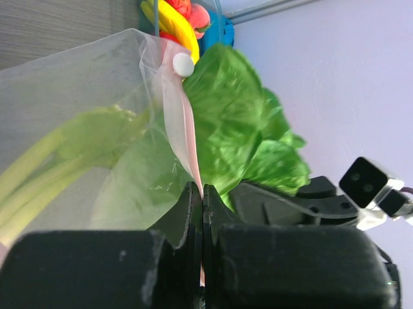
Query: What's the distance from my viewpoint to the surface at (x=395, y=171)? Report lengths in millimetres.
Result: 678 mm
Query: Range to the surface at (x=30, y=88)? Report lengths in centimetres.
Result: 34.5 cm
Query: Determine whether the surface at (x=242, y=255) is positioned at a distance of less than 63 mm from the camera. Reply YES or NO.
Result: YES
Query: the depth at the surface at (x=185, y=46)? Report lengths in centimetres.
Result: 50.5 cm
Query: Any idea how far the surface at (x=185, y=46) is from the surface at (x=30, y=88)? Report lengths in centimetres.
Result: 28.5 cm
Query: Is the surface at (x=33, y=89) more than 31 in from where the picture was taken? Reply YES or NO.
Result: NO
